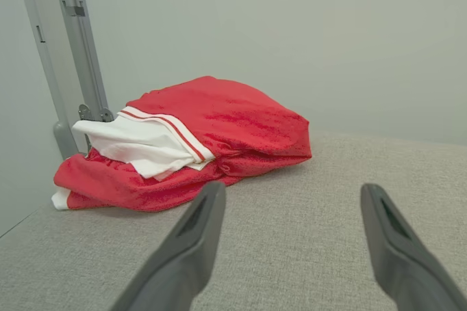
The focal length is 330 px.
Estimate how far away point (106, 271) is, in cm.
25.5
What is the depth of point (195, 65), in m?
0.801
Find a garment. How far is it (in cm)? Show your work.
Pixel: (205, 130)
Edges: (57, 185), (283, 107)
Size in pixels = √((283 − 57)² + (185 − 107)²) = 239 px
Real size ≈ 23.7 cm
Depth = focal length × real size / size in pixels = 330 × 23.7 / 239 = 32.7 cm
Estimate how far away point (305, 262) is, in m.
0.261
